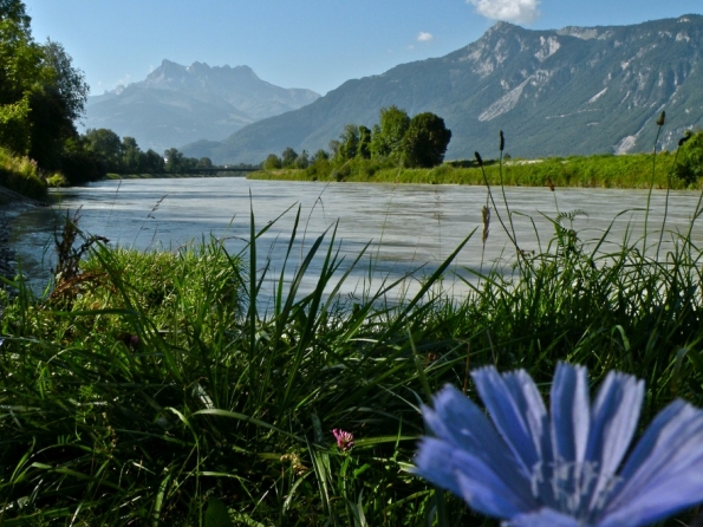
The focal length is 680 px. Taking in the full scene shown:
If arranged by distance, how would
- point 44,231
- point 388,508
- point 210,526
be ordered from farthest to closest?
point 44,231 → point 388,508 → point 210,526

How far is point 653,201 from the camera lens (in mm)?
12098

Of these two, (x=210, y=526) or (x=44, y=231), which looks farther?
(x=44, y=231)

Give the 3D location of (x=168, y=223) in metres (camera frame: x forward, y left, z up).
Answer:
(8.26, 2.22, 0.48)

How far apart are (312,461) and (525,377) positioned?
814 mm

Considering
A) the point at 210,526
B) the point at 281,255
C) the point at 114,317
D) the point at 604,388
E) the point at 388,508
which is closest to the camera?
the point at 604,388

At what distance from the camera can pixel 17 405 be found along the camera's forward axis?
3.72 feet

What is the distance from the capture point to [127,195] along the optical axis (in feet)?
52.4

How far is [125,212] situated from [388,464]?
9.62 metres

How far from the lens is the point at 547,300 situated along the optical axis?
5.93 ft

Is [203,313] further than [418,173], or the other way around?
[418,173]

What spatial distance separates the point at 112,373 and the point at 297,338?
20.0 inches

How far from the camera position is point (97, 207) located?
34.8 ft

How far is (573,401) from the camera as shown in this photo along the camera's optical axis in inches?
10.2

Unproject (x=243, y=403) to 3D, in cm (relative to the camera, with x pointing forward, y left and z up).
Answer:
(123, 19, -25)

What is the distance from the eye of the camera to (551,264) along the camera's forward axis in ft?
6.97

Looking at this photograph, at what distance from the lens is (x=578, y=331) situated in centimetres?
166

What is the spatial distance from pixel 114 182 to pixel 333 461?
108ft

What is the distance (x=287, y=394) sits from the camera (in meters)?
1.09

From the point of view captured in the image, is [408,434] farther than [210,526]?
Yes

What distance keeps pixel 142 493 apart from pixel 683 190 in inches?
753

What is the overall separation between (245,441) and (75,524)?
10.7 inches

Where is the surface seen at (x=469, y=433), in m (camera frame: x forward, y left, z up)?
(0.23, -0.04, -0.06)
